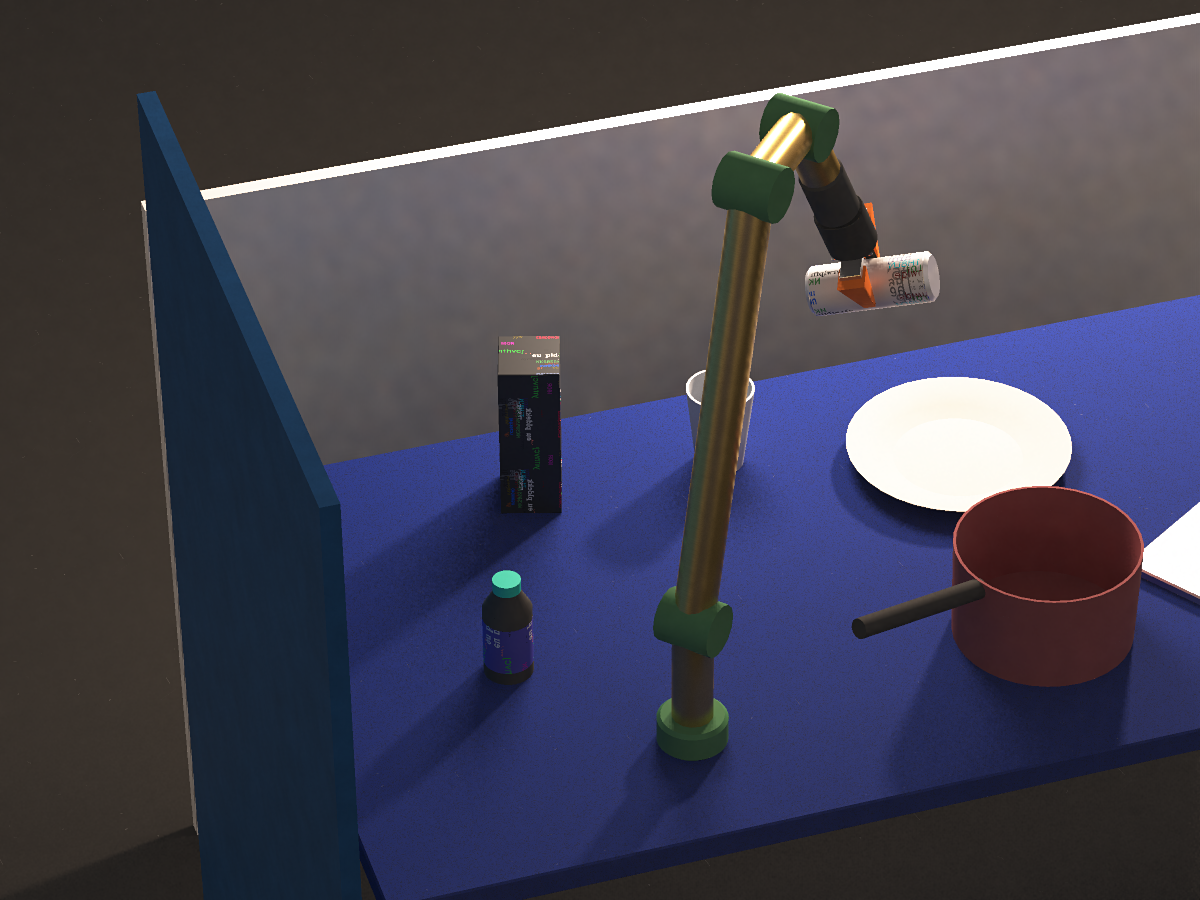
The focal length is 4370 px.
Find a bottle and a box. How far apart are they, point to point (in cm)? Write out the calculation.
Bottle: at (507, 631), depth ≈ 454.1 cm
Box: at (530, 424), depth ≈ 474.9 cm
Gap in the image plane ≈ 21.7 cm
Depth gap = 474.9 - 454.1 = 20.8 cm
Distance = √(gap in the image plane² + depth gap²) = √(21.7² + 20.8²) = 30.1 cm
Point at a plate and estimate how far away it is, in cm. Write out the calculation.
Position in the image: (956, 441)
Opposite edges: (846, 444), (1071, 444)
Size in pixels = 1071 - 846 = 225 px
Actual size ≈ 25.1 cm
Depth = focal length × actual size / size in pixels = 4370 × 25.1 / 225 = 487.5 cm
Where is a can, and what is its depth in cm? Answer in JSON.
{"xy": [885, 282], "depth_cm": 454.6}
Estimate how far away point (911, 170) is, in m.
5.202
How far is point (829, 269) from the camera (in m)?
4.575
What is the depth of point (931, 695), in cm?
456.6
